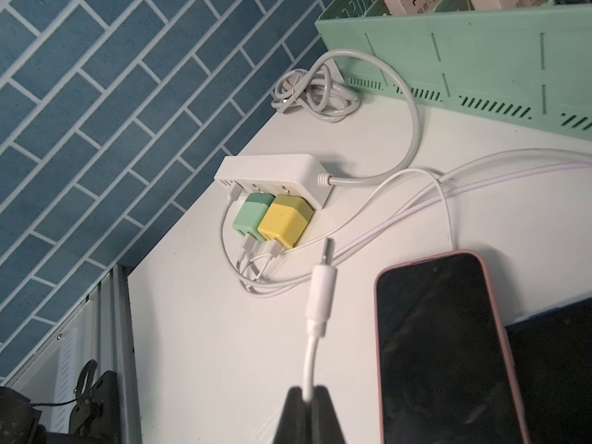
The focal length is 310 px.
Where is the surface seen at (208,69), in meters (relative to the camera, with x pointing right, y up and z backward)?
(-0.131, 0.215, -0.468)

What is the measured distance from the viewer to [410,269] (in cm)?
22.3

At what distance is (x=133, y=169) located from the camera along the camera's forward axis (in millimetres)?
474

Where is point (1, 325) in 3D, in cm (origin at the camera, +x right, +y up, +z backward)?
(-44.8, -14.6, -47.6)

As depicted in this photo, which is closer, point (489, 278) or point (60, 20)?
point (489, 278)

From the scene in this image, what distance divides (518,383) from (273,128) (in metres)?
0.401

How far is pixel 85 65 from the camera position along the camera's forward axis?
0.397 m

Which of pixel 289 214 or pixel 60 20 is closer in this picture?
pixel 289 214

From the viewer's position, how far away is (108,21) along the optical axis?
39.0cm

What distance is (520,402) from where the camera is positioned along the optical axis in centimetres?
15.5

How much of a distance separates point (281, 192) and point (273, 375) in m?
0.159

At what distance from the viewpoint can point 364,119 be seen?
13.83 inches

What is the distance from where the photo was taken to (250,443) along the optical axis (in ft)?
0.778

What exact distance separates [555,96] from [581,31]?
47 mm

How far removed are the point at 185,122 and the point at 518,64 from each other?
42.6cm

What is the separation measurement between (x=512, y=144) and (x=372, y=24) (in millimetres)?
151

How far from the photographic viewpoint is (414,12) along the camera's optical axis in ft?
0.860

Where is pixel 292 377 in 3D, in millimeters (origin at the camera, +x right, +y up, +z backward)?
(-3, -113, -245)

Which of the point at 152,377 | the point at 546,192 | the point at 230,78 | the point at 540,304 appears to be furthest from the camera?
the point at 230,78

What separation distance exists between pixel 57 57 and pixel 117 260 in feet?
0.936

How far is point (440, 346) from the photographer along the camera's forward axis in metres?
0.188

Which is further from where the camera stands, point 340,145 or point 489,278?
point 340,145

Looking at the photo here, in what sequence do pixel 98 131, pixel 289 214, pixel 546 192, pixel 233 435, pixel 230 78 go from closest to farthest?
pixel 546 192
pixel 233 435
pixel 289 214
pixel 98 131
pixel 230 78
